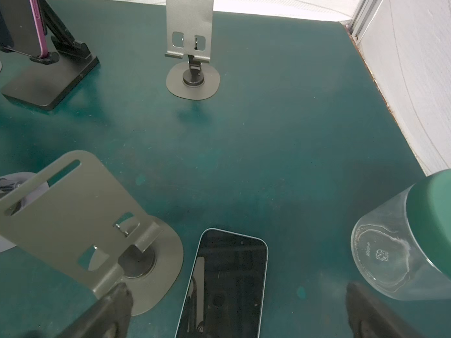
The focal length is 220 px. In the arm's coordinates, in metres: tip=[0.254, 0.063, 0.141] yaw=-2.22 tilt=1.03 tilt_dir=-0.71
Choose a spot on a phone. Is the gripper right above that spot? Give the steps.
Phone: pixel (216, 337)
Going straight down, the gripper lands at: (222, 306)
Error right in the image ≈ -0.004 m
Error up in the image ≈ -0.022 m
Image right, in the arm's axes = (cos(yaw), sin(yaw)) = (cos(-2.22), sin(-2.22)) = (-0.605, -0.797)
Image up, in the arm's axes = (-sin(yaw), cos(yaw)) = (0.797, -0.605)
Move = error right × image right + error up × image up = -0.004 × (-0.605, -0.797) + (-0.022) × (0.797, -0.605) = (-0.015, 0.016) m
New position = tip + move = (0.254, 0.063) + (-0.015, 0.016) = (0.239, 0.079) m
Length of the move = √((-0.015)² + 0.016²) = 0.022 m
Lined up (within 0.02 m)? 0.022 ≥ 0.02, so no
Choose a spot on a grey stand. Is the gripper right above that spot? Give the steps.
Grey stand: pixel (70, 224)
Going straight down, the gripper lands at: (222, 306)
Error right in the image ≈ -0.100 m
Error up in the image ≈ 0.039 m
Image right, in the arm's axes = (cos(yaw), sin(yaw)) = (cos(-2.22), sin(-2.22)) = (-0.605, -0.797)
Image up, in the arm's axes = (-sin(yaw), cos(yaw)) = (0.797, -0.605)
Move = error right × image right + error up × image up = -0.100 × (-0.605, -0.797) + 0.039 × (0.797, -0.605) = (0.092, 0.056) m
New position = tip + move = (0.254, 0.063) + (0.092, 0.056) = (0.346, 0.119) m
Length of the move = √(0.092² + 0.056²) = 0.108 m
Lined up (within 0.02 m)? 0.108 ≥ 0.02, so no
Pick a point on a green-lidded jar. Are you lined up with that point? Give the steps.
Green-lidded jar: pixel (449, 240)
Going straight down, the gripper lands at: (222, 306)
Error right in the image ≈ 0.143 m
Error up in the image ≈ 0.030 m
Image right, in the arm's axes = (cos(yaw), sin(yaw)) = (cos(-2.22), sin(-2.22)) = (-0.605, -0.797)
Image up, in the arm's axes = (-sin(yaw), cos(yaw)) = (0.797, -0.605)
Move = error right × image right + error up × image up = 0.143 × (-0.605, -0.797) + 0.030 × (0.797, -0.605) = (-0.063, -0.132) m
New position = tip + move = (0.254, 0.063) + (-0.063, -0.132) = (0.191, -0.069) m
Length of the move = √((-0.063)² + (-0.132)²) = 0.146 m
Lined up (within 0.02 m)? 0.146 ≥ 0.02, so no
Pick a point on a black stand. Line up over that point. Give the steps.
Black stand: pixel (46, 83)
Going straight down, the gripper lands at: (222, 306)
Error right in the image ≈ -0.253 m
Error up in the image ≈ 0.252 m
Image right, in the arm's axes = (cos(yaw), sin(yaw)) = (cos(-2.22), sin(-2.22)) = (-0.605, -0.797)
Image up, in the arm's axes = (-sin(yaw), cos(yaw)) = (0.797, -0.605)
Move = error right × image right + error up × image up = -0.253 × (-0.605, -0.797) + 0.252 × (0.797, -0.605) = (0.354, 0.049) m
New position = tip + move = (0.254, 0.063) + (0.354, 0.049) = (0.608, 0.112) m
Length of the move = √(0.354² + 0.049²) = 0.357 m
Already lined up (within 0.02 m)? 0.357 ≥ 0.02, so no
